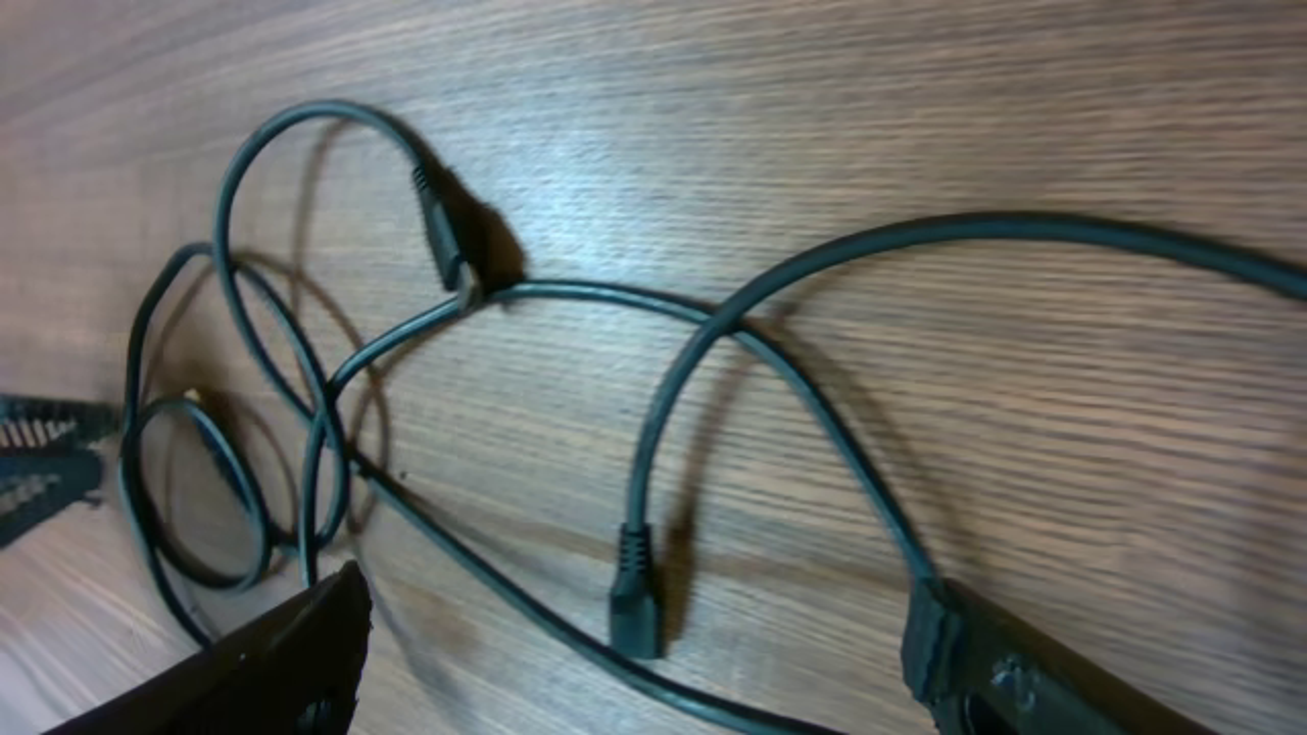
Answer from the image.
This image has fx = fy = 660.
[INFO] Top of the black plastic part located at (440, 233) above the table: 0.6 inches
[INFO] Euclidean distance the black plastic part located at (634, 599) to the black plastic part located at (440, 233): 4.8 inches
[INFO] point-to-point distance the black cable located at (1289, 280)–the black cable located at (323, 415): 10.7 inches
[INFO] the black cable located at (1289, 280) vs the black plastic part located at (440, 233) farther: the black plastic part
